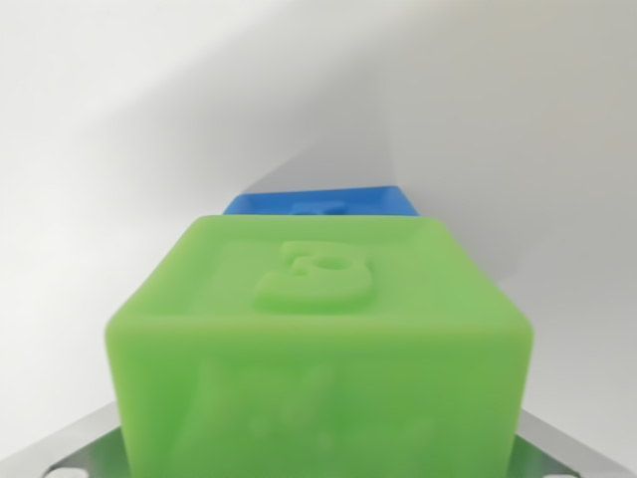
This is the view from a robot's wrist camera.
Prompt: What depth would a depth sensor at the camera report for point (424, 61)?
Response: 153 millimetres

Prompt: Point (138, 450) closer than 33 millimetres to the lens? Answer yes or no.
Response: no

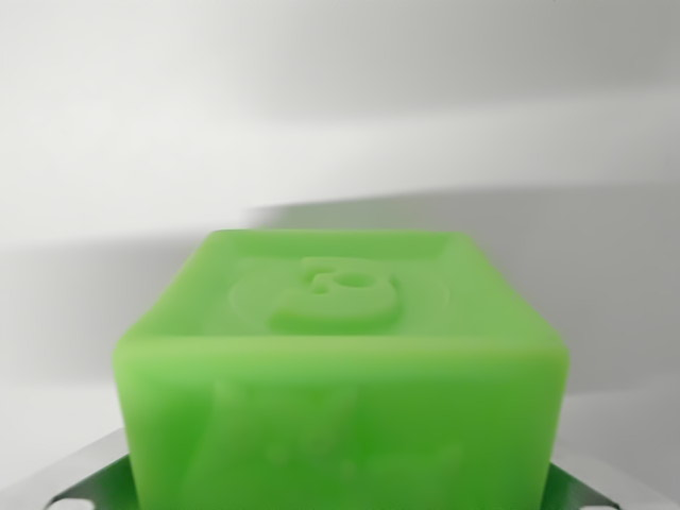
Prompt: What depth would a depth sensor at the camera report for point (364, 357)?
Response: 73 millimetres

Prompt: Point (452, 16) closer than 260 millimetres to the lens? Answer yes or no.
Response: yes

